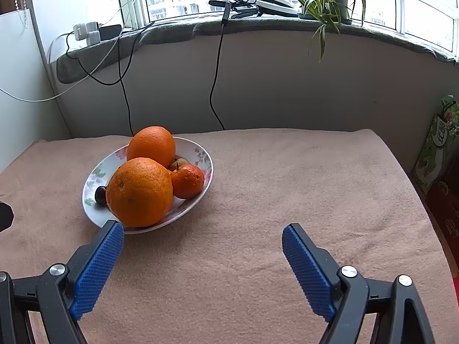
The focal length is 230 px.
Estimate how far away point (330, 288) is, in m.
0.06
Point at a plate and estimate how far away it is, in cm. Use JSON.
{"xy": [99, 214], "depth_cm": 24.9}
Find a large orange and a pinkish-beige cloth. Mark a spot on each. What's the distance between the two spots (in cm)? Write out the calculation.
Large orange: pixel (139, 191), depth ≈ 19.9 cm
Pinkish-beige cloth: pixel (202, 316), depth ≈ 16.3 cm
Gap in the image plane ≈ 12.1 cm
Depth gap = 19.9 − 16.3 = 3.6 cm
Distance = √(gap in the image plane² + depth gap²) = √(12.1² + 3.6²) = 12.6 cm
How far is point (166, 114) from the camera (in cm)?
54.2
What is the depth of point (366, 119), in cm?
46.4
